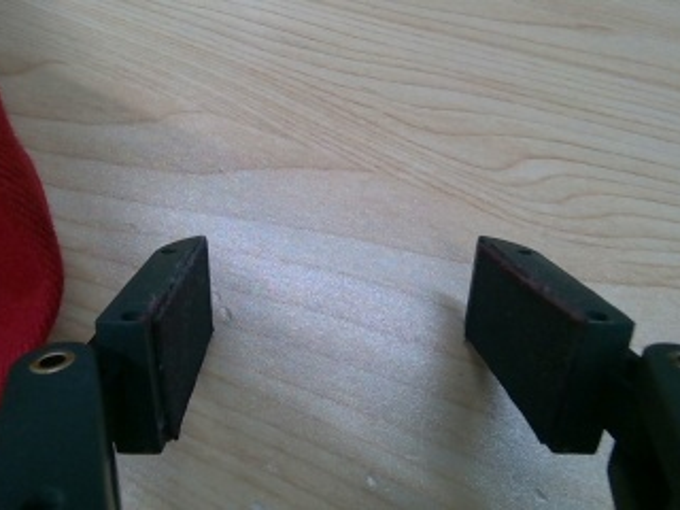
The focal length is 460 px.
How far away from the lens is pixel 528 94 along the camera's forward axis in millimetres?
152

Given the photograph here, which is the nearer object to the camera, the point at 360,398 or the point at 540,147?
the point at 360,398

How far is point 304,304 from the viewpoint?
0.112m

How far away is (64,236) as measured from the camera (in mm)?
115

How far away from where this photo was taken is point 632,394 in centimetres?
6.5

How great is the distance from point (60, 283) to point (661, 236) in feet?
0.512

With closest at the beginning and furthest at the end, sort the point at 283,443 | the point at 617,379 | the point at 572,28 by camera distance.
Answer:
the point at 617,379
the point at 283,443
the point at 572,28

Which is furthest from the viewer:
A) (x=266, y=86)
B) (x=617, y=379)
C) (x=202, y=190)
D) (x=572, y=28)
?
(x=572, y=28)

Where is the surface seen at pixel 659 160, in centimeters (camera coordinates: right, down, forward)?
(9.4, -2.8, 14.4)

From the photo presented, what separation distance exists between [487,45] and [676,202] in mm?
76

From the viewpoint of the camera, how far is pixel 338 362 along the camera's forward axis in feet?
0.349

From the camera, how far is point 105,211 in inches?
4.72

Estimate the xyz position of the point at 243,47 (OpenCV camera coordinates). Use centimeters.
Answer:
(-3.3, -7.0, 15.4)

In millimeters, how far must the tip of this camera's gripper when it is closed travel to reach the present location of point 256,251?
23

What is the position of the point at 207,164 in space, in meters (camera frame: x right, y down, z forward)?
(-0.038, -0.026, 0.130)

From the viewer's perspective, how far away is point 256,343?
0.107 metres

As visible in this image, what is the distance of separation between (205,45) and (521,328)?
0.442 ft

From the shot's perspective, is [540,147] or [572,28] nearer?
[540,147]

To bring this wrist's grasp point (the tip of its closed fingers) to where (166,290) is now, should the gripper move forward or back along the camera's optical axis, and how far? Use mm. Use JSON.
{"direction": "back", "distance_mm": 42}

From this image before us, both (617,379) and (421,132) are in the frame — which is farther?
(421,132)

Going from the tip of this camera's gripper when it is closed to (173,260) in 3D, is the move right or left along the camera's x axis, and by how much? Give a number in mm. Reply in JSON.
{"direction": "left", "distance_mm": 30}

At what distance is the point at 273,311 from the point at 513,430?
0.194ft

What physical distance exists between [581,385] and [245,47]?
0.459 ft

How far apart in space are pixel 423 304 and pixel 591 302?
0.156ft

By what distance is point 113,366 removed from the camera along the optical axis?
0.207 feet

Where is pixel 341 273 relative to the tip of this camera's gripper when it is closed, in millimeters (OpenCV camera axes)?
(0, -2, 4)

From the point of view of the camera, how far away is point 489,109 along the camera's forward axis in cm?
14.8
